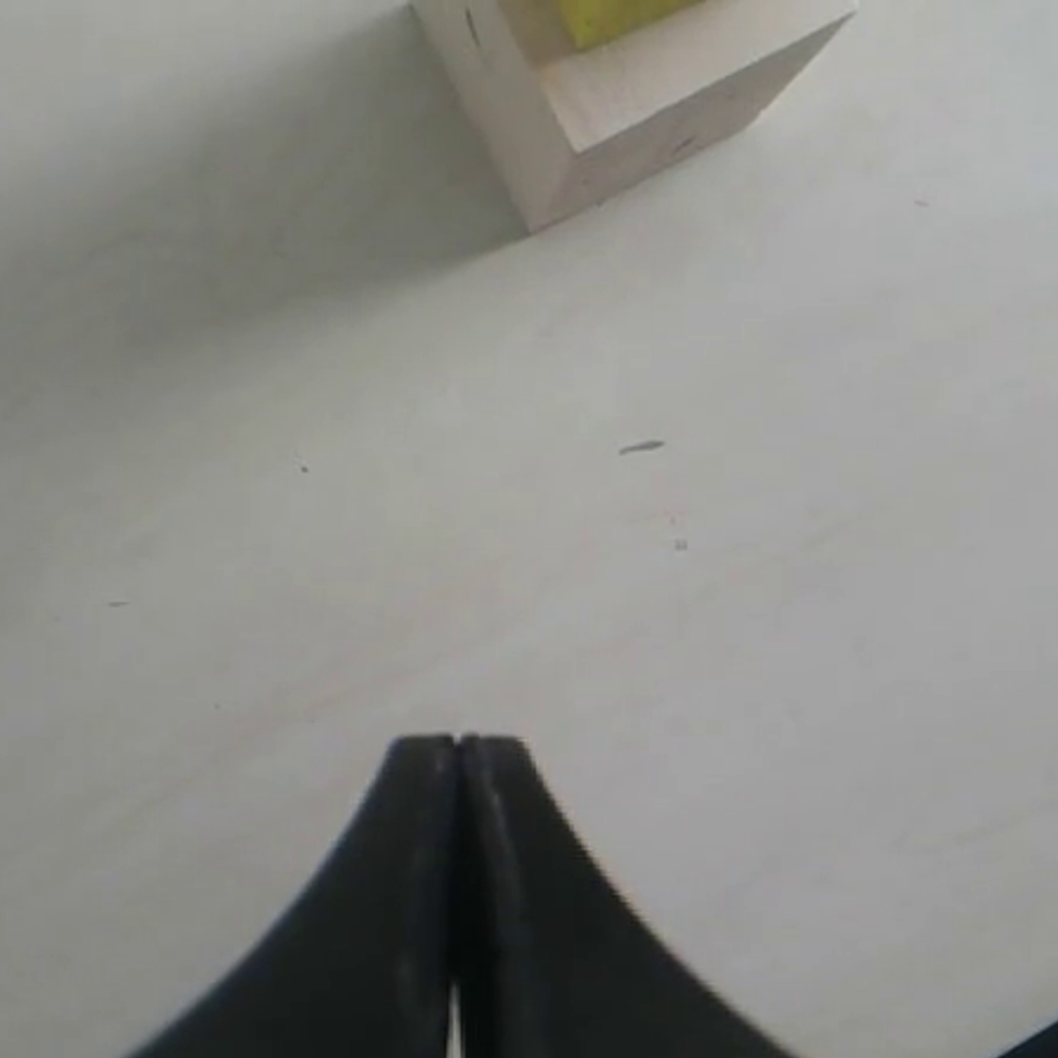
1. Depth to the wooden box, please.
27.5 cm
